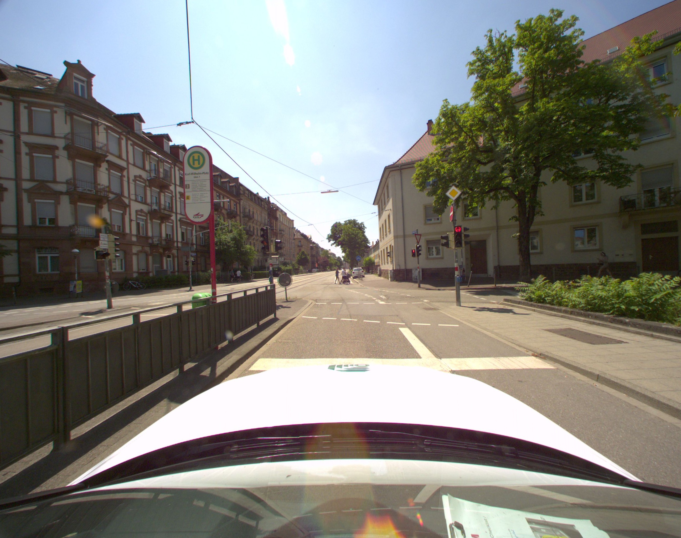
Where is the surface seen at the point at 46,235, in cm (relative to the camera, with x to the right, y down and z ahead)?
(-2372, -250, 2024)

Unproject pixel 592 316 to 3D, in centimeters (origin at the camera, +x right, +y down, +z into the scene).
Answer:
(589, 116, 608)

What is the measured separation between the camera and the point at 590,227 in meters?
16.7

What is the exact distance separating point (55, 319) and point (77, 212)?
18.7m

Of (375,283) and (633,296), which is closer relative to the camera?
(633,296)

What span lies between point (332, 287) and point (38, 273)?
23370 millimetres

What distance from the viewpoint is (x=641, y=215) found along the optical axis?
15.2 metres

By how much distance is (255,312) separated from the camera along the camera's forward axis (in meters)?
6.22

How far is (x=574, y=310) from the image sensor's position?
6.61 m

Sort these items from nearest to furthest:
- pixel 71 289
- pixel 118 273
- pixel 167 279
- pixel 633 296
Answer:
pixel 633 296 < pixel 71 289 < pixel 118 273 < pixel 167 279

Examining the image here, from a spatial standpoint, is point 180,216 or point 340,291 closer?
point 340,291

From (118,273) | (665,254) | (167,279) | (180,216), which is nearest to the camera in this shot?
(665,254)

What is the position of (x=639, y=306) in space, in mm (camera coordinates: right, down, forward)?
(6597, 869, 5723)

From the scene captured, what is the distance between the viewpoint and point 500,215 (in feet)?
64.5

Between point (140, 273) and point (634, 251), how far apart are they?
4061 centimetres

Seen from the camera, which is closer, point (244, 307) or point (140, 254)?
point (244, 307)

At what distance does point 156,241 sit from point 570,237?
123ft

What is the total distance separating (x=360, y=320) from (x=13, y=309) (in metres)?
19.3

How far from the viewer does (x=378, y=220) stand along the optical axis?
115ft

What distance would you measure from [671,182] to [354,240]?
4274cm

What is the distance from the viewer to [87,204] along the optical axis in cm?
2186

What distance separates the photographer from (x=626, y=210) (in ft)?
51.2

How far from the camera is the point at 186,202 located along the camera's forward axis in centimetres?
461
